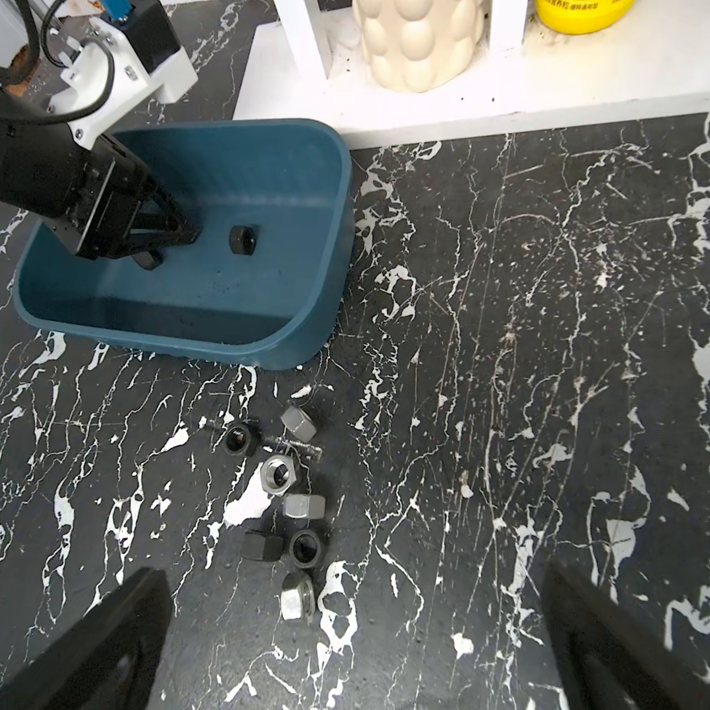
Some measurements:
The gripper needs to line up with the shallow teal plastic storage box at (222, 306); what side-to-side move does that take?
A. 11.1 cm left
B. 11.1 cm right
A. 11.1 cm left
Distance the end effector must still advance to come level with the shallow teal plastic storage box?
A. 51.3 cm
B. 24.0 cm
B. 24.0 cm
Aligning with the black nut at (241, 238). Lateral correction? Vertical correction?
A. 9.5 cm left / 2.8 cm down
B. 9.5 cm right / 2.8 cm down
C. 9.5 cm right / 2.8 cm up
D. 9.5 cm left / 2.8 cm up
D. 9.5 cm left / 2.8 cm up
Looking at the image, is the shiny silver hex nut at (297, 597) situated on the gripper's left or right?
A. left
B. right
A. left
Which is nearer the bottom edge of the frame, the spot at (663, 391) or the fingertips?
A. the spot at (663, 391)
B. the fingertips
B. the fingertips
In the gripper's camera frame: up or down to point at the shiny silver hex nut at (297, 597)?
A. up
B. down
B. down
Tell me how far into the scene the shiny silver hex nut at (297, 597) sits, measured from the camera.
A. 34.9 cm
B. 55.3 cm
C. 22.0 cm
C. 22.0 cm
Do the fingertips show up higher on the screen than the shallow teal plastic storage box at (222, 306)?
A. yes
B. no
B. no
